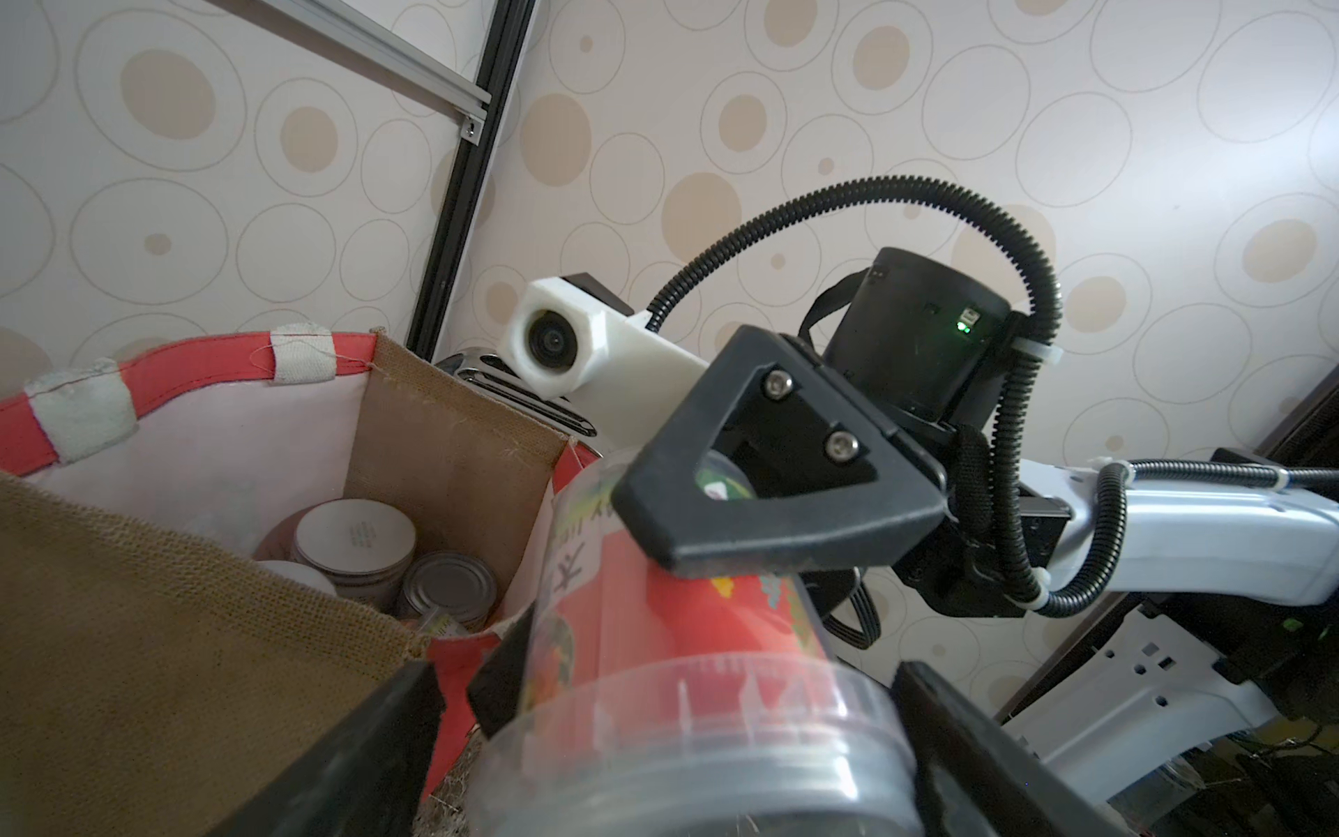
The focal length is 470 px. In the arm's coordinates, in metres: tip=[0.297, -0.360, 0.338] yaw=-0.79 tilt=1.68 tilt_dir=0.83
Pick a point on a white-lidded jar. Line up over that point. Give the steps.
White-lidded jar: pixel (356, 540)
Spot straight below the gripper: (664, 682)
Offset right in the picture ≈ -0.168 m
Offset up in the picture ≈ 0.245 m
Picture right, in the arm's axes = (cos(yaw), sin(yaw)) = (cos(-0.79), sin(-0.79)) = (0.704, -0.710)
Picture up, in the arm's axes = (-sin(yaw), cos(yaw)) = (0.710, 0.704)
Move = offset right × picture right + offset up × picture up = -0.168 × (0.704, -0.710) + 0.245 × (0.710, 0.704) = (0.056, 0.292) m
Target = tip + move = (0.297, -0.360) + (0.056, 0.292) = (0.353, -0.068) m
Distance to move = √(0.056² + 0.292²) = 0.297 m
Lined up before the move (within 0.02 m)? 0.297 ≥ 0.02, so no
